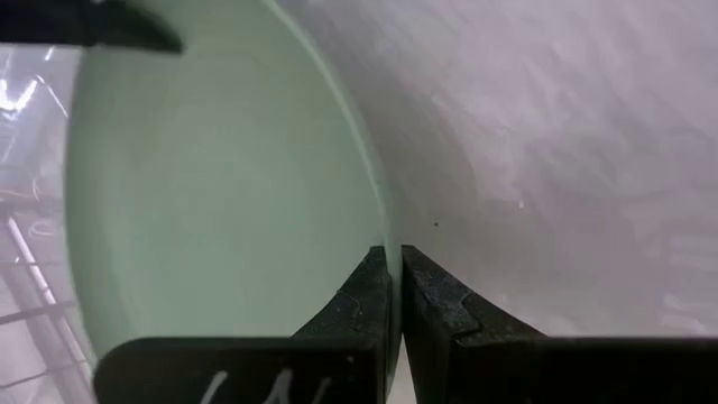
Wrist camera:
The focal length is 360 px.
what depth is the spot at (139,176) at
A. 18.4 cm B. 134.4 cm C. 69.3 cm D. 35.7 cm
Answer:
A. 18.4 cm
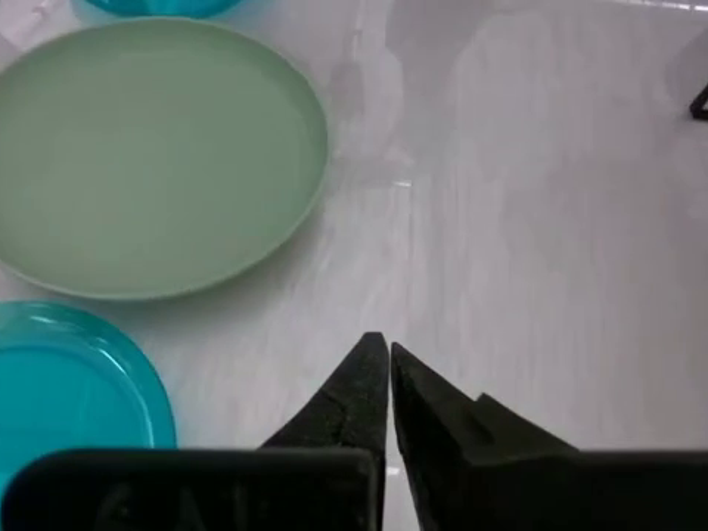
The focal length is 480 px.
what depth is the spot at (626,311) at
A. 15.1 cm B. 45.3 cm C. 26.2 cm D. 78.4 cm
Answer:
C. 26.2 cm
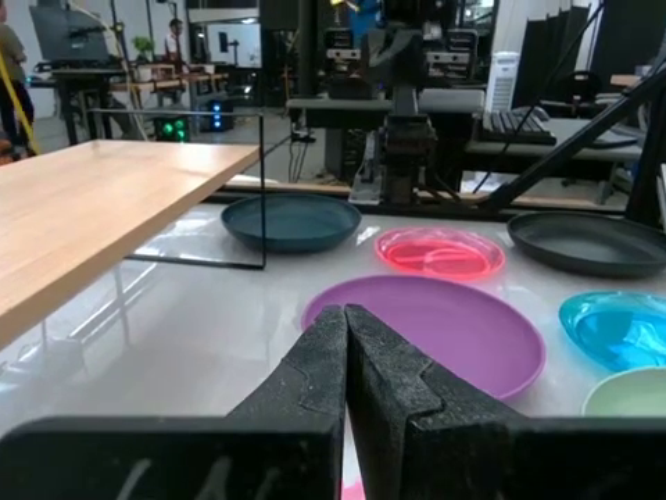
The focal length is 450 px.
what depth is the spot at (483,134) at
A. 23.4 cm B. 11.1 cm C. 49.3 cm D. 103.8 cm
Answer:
D. 103.8 cm
